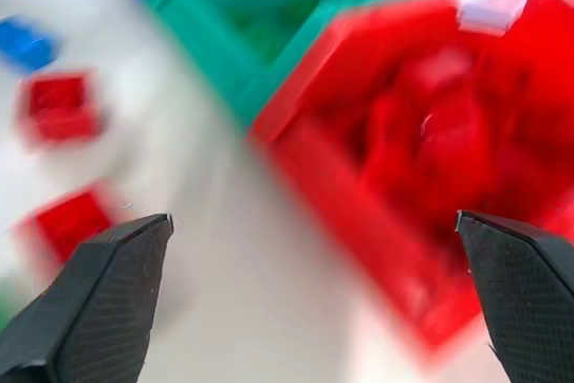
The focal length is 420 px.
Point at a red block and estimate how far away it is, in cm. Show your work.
Position in the image: (59, 108)
Endpoints: (57, 74), (60, 142)
Apparent size = sqrt((60 - 57)**2 + (142 - 74)**2) = 68 px
Actual size ~ 3.4 cm
Distance from the camera = focal length * actual size / apparent size = 420 * 3.4 / 68 = 21.0 cm
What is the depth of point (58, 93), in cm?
21.3
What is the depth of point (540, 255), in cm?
7.1
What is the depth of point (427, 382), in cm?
17.2
